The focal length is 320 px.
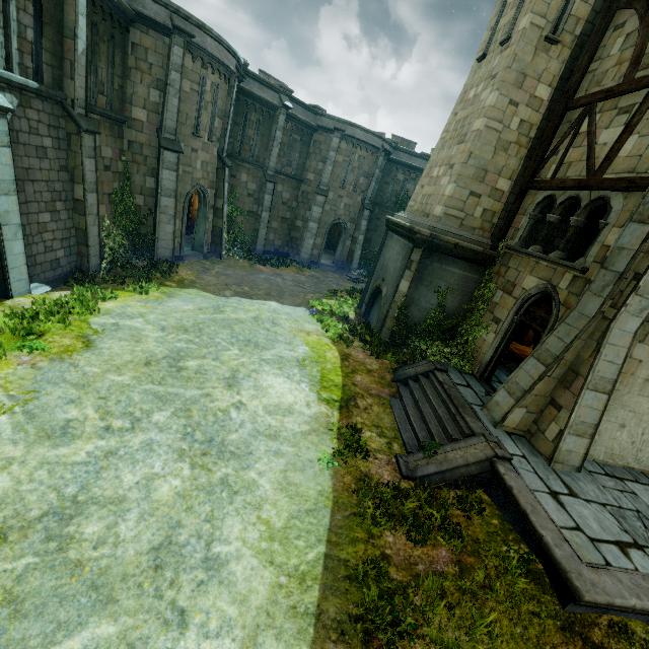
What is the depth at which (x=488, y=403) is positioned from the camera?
9.08 meters

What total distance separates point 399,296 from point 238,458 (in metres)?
8.47

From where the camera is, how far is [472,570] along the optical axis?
5.74m

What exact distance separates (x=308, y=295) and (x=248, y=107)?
12046mm

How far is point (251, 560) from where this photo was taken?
5066 mm

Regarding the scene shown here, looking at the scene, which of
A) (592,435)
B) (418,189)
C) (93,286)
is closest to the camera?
(592,435)

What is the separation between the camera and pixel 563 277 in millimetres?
8883

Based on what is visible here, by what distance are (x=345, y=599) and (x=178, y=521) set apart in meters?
2.87

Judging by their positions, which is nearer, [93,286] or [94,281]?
[93,286]

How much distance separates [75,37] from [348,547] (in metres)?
15.4

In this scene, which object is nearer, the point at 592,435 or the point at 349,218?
the point at 592,435

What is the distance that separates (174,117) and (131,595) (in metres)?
16.9

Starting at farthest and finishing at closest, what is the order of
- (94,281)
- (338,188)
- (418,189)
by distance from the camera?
(338,188), (418,189), (94,281)

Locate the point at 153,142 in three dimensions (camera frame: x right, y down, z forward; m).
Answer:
(-7.68, -8.18, 14.59)

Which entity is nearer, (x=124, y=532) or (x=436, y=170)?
(x=124, y=532)

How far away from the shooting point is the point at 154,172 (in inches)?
593

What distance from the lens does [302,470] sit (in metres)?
6.94

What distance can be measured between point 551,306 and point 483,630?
784 centimetres

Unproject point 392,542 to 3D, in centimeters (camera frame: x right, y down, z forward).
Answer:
(127, 404, 602)

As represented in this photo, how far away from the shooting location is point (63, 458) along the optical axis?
5492mm

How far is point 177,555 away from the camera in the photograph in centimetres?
483

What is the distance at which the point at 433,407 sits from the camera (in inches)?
376

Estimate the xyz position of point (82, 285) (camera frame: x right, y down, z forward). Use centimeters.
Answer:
(-867, -140, 1163)
